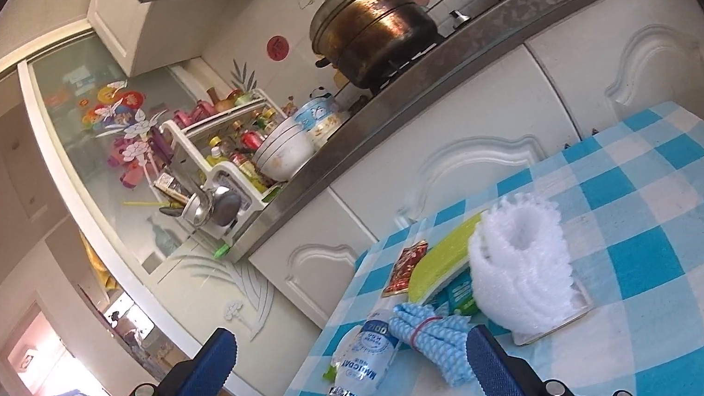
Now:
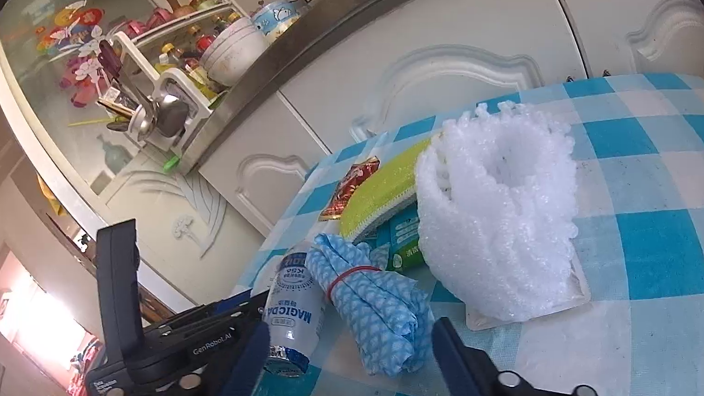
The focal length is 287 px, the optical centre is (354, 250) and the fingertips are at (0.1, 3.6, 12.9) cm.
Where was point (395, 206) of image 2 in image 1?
[451, 275]
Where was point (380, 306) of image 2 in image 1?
[450, 337]
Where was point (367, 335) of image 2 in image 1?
[445, 358]
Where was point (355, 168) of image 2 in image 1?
[407, 251]
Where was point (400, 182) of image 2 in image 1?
[454, 257]
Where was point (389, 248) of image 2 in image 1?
[449, 305]
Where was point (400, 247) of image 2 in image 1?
[458, 304]
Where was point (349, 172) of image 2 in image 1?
[403, 255]
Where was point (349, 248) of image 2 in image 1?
[419, 309]
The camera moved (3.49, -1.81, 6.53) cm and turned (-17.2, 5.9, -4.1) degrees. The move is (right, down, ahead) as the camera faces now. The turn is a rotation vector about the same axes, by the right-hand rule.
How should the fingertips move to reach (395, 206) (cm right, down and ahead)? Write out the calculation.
In image 1: (451, 275)
Lens distortion: too large to triangulate
Estimated depth ≈ 19.6 cm
Right of the camera = (x - centre x) * depth / focal length = (395 - 354) * 19.6 / 287 = 2.8 cm
Down from the camera = (y - centre y) * depth / focal length = (206 - 250) * 19.6 / 287 = -3.0 cm
Offset = (right, down, depth) - fingertips = (2.8, -3.0, 19.6) - (0.1, 3.6, 12.9) = (2.7, -6.6, 6.7) cm
Between the fingers? no
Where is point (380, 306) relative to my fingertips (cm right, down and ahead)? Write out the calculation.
In image 1: (450, 337)
Lens distortion: too large to triangulate
Estimated depth ≈ 13.0 cm
Right of the camera = (x - centre x) * depth / focal length = (380 - 354) * 13.0 / 287 = 1.2 cm
Down from the camera = (y - centre y) * depth / focal length = (306 - 250) * 13.0 / 287 = 2.5 cm
Offset = (right, down, depth) - fingertips = (1.2, 2.5, 13.0) - (0.1, 3.6, 12.9) = (1.1, -1.1, 0.1) cm
Between the fingers? maybe
